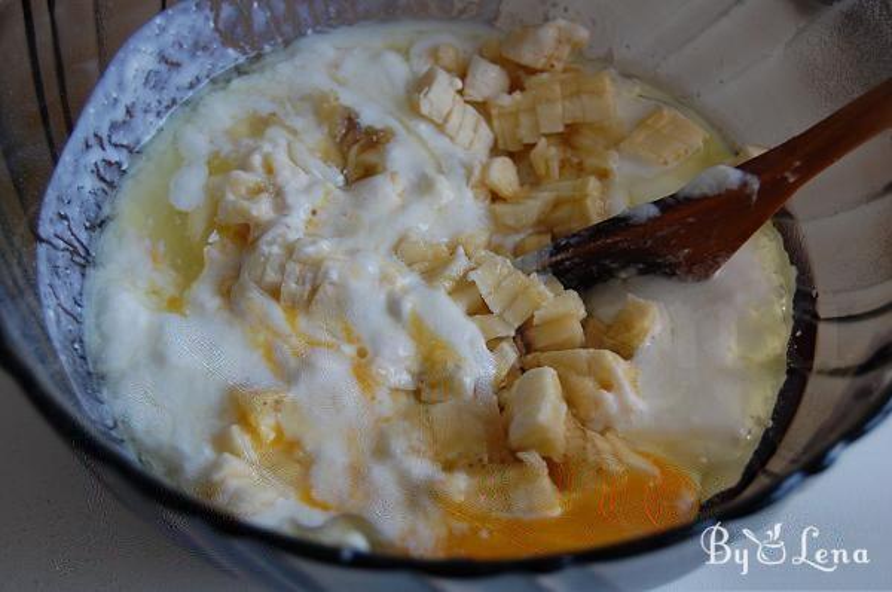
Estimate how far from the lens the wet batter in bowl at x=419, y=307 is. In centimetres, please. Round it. 36 centimetres.
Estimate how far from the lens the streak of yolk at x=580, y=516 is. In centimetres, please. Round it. 33 centimetres.
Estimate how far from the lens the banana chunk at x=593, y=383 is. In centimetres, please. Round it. 35 centimetres.
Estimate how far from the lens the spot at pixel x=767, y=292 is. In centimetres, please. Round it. 38 centimetres.
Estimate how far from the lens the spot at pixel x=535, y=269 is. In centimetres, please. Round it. 37 centimetres.
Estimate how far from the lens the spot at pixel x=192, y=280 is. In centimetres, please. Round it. 37 centimetres.
